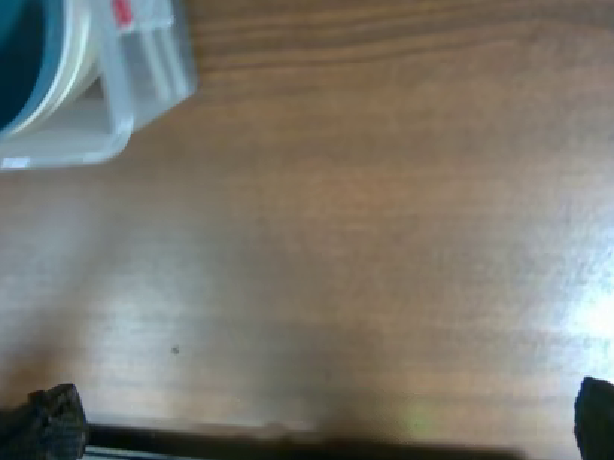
<question>What's the depth to pixel [267, 359], in mm?</question>
<answer>390 mm.</answer>
<question>From this vantage point, how far off is pixel [260, 374], in mm?</question>
<answer>400 mm.</answer>
<question>In this picture, how far from the camera is pixel [383, 341], in mm?</question>
<answer>353 mm.</answer>
<question>How distant is pixel [353, 301] from pixel [426, 259], in mm?</question>
<answer>62 mm.</answer>
<question>Taking depth into account, what's the distance between pixel [298, 210] and pixel [260, 374], in mm?</question>
<answer>156 mm.</answer>
<question>distance from camera to pixel [426, 259], in mm?</question>
<answer>316 mm.</answer>
<question>Estimate how far pixel [267, 359] lies from pixel [371, 255] in the physical scene. (in mm)</question>
<answer>132 mm.</answer>
